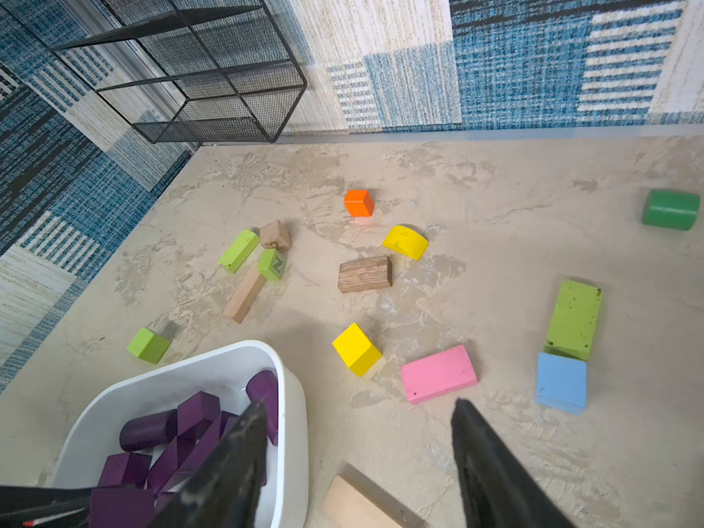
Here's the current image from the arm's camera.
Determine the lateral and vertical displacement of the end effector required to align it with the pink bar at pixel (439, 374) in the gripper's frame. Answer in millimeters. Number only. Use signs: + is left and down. -67, 133
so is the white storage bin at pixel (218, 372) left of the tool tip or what Yes.
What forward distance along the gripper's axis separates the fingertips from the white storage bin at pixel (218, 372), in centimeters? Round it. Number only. 18
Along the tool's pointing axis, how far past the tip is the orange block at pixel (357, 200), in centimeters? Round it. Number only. 33
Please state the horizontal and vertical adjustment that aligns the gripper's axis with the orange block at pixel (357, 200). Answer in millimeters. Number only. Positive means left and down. 7, 53
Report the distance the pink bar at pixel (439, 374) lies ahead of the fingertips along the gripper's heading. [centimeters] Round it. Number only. 14
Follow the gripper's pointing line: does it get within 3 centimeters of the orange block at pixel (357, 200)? No.
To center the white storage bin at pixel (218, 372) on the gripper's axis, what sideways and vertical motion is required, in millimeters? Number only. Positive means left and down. 152, 180
